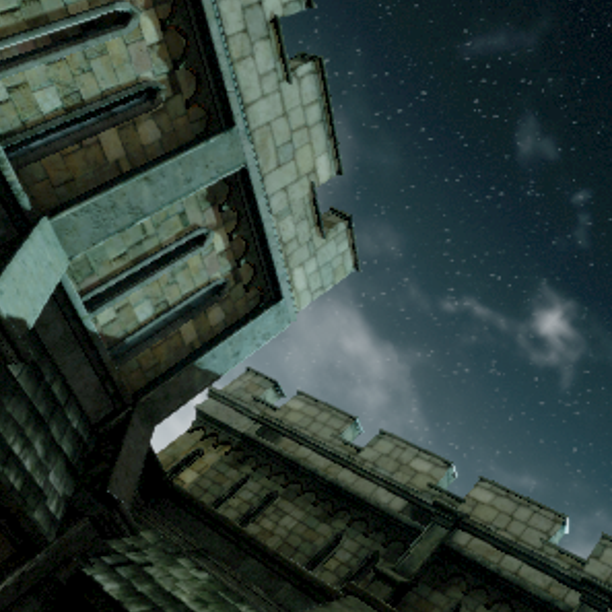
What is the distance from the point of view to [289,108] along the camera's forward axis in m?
12.0

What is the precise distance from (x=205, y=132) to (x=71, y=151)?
2.15m

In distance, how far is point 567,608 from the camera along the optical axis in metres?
11.2

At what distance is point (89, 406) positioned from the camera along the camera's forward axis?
35.1ft

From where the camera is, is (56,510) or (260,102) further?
(260,102)

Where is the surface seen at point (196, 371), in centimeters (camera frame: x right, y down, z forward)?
(-184, 124, 1181)

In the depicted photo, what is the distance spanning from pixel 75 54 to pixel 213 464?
1041 centimetres

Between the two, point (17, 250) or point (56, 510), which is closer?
point (17, 250)

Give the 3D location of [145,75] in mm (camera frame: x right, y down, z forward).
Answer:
(-2139, -3072, 10270)

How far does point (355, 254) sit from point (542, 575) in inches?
299

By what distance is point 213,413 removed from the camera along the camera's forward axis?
60.3ft

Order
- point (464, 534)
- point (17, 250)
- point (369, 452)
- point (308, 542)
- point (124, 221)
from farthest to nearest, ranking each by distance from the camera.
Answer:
1. point (369, 452)
2. point (308, 542)
3. point (464, 534)
4. point (124, 221)
5. point (17, 250)

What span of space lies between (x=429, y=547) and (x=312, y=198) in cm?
739

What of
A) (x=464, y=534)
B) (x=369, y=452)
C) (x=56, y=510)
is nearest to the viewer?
(x=56, y=510)

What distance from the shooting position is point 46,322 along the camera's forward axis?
32.6ft

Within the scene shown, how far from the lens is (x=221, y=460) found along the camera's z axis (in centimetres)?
1707

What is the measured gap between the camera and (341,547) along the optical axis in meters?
13.9

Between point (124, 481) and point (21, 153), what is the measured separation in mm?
4609

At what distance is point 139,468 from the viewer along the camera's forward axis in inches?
414

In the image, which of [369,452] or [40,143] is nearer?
[40,143]

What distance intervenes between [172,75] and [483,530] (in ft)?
32.9

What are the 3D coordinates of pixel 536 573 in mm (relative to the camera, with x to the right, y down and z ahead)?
(4622, 5348, 12033)

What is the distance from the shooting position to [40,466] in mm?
9140
